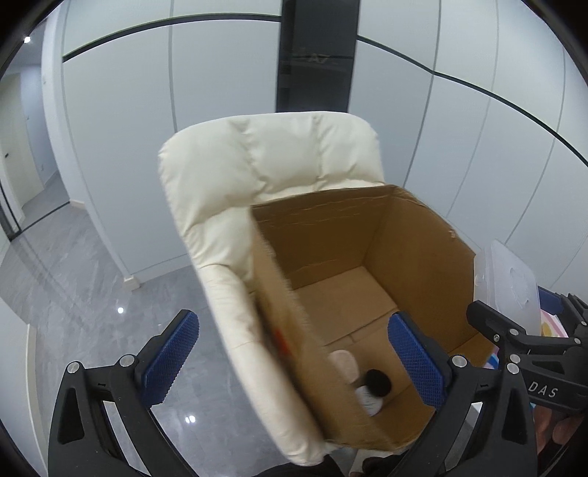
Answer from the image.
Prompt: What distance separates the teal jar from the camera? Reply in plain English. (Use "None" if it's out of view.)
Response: None

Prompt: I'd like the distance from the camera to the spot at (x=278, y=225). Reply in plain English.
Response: The spot at (x=278, y=225) has a depth from the camera of 31.8 cm.

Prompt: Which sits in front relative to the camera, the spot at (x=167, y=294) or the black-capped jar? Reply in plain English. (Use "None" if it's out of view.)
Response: Out of the spot at (x=167, y=294) and the black-capped jar, closest to the camera is the black-capped jar.

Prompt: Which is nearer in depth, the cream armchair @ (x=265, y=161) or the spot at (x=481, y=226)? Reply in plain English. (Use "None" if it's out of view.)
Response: Between the cream armchair @ (x=265, y=161) and the spot at (x=481, y=226), the one more in the foreground is the cream armchair @ (x=265, y=161).

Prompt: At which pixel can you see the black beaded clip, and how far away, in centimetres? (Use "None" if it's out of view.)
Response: None

